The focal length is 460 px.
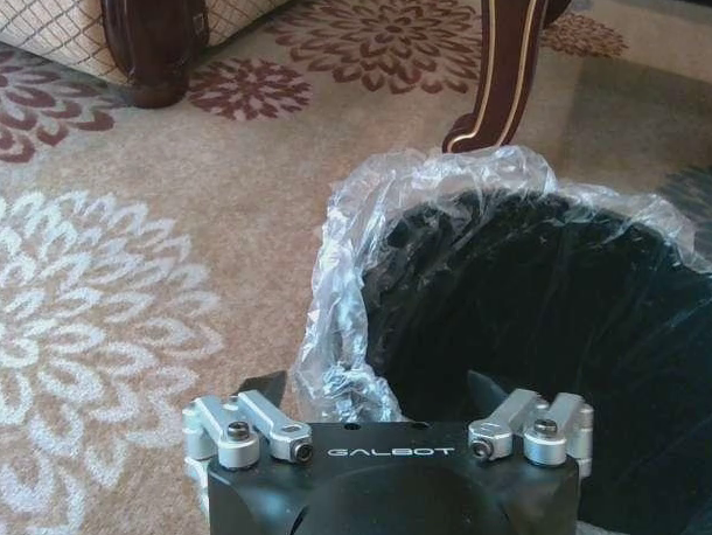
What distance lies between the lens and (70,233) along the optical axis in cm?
56.3

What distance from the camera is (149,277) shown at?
531 millimetres

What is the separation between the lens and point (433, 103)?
0.867 metres

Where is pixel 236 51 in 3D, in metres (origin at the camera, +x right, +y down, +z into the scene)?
(-0.239, -0.429, 0.920)

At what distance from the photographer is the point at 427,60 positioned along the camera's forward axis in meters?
0.989

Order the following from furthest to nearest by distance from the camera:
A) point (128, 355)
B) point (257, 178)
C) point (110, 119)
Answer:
point (110, 119) > point (257, 178) > point (128, 355)

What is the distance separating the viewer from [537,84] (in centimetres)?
97.2

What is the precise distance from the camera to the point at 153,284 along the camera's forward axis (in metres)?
0.525

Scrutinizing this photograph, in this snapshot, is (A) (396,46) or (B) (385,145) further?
(A) (396,46)

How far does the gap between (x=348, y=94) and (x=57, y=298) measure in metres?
0.595

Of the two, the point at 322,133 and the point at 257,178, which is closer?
the point at 257,178

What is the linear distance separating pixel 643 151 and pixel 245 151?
0.698m

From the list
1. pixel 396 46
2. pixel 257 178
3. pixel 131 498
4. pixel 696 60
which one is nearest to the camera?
pixel 131 498

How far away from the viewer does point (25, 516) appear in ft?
1.180

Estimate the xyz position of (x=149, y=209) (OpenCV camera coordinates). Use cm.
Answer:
(-27.1, -7.6, 60.4)

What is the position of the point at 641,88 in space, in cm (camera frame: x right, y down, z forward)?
(62.0, -38.9, 100.5)

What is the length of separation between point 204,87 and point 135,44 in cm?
17.7

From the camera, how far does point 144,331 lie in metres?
0.483

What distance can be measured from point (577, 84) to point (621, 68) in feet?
0.579

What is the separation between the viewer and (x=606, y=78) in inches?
40.09

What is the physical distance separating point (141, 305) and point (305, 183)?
0.285m

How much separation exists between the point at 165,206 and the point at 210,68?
0.390 m

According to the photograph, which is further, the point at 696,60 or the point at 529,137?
the point at 696,60
